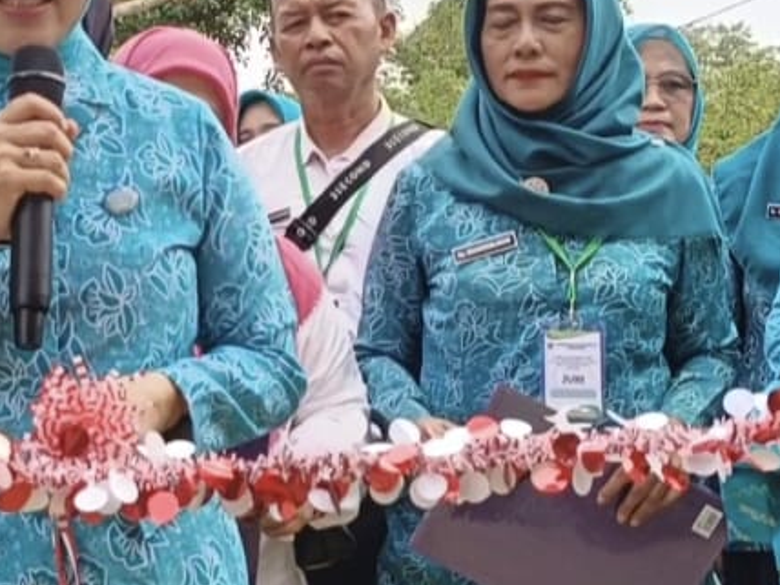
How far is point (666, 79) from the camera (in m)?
4.855
